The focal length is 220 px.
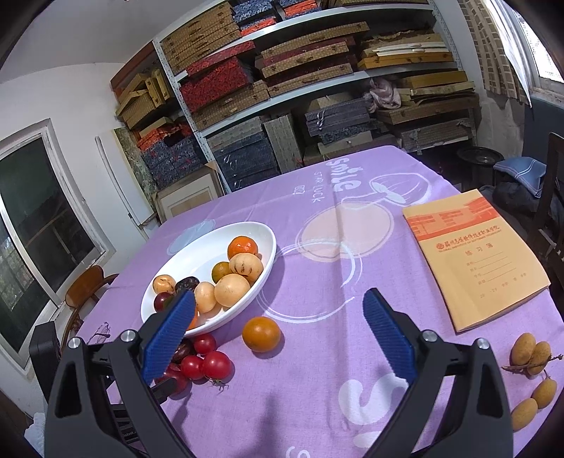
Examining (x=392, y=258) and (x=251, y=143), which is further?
(x=251, y=143)

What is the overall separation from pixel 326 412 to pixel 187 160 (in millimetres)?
1710

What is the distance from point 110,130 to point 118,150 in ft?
0.649

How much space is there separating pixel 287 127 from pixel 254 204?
91.4 cm

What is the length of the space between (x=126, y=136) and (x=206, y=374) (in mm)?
1934

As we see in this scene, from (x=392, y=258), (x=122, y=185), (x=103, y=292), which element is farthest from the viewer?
(x=122, y=185)

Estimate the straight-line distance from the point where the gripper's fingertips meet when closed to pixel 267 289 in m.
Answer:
0.170

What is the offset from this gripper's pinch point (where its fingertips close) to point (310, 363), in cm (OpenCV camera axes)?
(2.9, 8.9, 5.0)

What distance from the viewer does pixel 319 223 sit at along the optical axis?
0.381 m

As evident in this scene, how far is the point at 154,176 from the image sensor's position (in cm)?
160.6

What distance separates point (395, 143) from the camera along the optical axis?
3.764 feet

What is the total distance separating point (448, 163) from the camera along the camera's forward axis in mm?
1029

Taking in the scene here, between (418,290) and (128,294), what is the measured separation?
59.7 centimetres

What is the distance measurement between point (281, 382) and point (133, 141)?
78.73 inches

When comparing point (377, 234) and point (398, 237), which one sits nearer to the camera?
point (398, 237)

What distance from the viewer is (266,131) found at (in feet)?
4.317

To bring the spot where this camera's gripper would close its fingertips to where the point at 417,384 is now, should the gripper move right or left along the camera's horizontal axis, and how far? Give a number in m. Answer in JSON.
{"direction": "right", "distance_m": 0.039}

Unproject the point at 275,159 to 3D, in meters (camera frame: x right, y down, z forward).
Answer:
(-0.016, -0.487, 1.395)

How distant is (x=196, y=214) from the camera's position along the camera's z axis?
0.749 metres

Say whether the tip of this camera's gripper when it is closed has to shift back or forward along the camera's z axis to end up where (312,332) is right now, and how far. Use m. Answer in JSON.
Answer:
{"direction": "forward", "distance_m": 0.079}

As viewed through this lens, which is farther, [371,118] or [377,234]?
[371,118]

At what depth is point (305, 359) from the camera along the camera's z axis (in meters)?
0.184

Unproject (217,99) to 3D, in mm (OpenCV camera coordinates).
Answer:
(-384, -838, 1148)

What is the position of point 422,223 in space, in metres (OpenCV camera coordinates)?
(0.206, -0.012, 0.259)

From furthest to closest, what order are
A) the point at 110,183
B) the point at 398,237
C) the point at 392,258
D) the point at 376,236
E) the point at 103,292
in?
the point at 110,183 → the point at 103,292 → the point at 376,236 → the point at 398,237 → the point at 392,258

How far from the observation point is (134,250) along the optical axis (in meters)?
1.387

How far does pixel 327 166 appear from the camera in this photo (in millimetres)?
632
